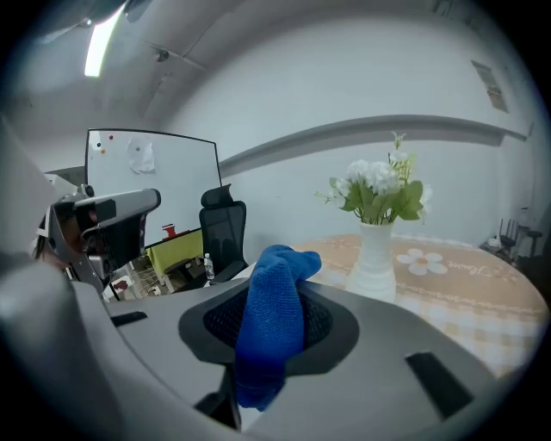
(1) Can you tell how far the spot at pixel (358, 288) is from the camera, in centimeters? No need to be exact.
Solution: About 19 centimeters.
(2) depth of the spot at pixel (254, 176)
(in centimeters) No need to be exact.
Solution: Estimated at 138 centimeters.
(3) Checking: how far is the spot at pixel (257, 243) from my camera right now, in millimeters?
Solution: 1560 millimeters or so.
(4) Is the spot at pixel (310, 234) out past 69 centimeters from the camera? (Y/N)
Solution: Y
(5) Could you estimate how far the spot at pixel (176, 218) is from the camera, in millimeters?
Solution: Maybe 932 millimeters.
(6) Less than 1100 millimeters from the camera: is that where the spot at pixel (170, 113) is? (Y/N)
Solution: N
